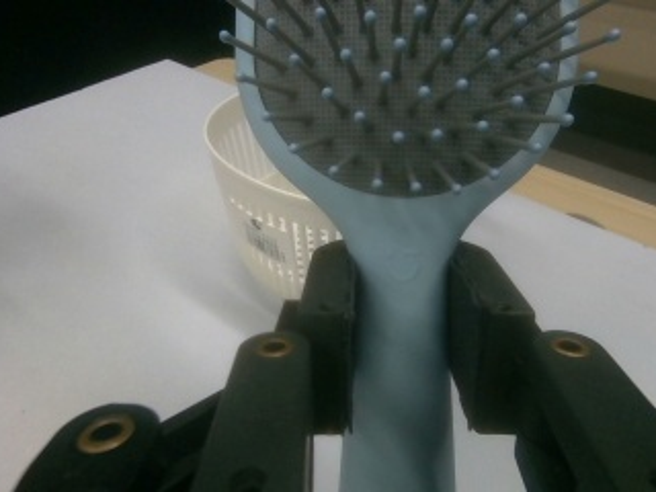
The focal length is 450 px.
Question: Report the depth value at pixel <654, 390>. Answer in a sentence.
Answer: That's 240 millimetres.

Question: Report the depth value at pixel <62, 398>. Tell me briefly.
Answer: 251 millimetres.

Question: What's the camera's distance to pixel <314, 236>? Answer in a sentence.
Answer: I'd say 228 millimetres.

